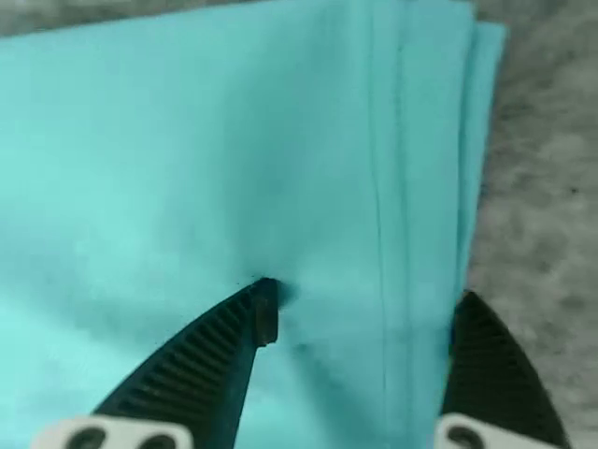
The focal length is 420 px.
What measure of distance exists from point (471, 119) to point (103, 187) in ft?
0.295

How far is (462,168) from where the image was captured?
98mm

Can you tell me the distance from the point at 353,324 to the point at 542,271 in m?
0.054

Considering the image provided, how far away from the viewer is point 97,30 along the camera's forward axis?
3.54 inches

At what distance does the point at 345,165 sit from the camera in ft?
0.329

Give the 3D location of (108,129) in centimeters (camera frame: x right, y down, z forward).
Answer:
(-4.7, -2.2, 9.9)

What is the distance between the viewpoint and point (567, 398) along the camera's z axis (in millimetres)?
143

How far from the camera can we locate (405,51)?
0.281 feet

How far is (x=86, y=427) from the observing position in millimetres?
71

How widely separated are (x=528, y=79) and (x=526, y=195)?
29 millimetres

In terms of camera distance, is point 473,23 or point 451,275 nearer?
point 473,23

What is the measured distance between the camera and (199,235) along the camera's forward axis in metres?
0.114

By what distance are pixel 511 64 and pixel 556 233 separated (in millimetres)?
47

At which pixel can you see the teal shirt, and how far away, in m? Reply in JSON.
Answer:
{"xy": [187, 167], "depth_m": 0.103}

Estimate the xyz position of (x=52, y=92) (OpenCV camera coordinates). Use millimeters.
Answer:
(-56, -29, 93)

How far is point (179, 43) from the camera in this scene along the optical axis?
88mm

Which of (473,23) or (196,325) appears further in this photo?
(196,325)
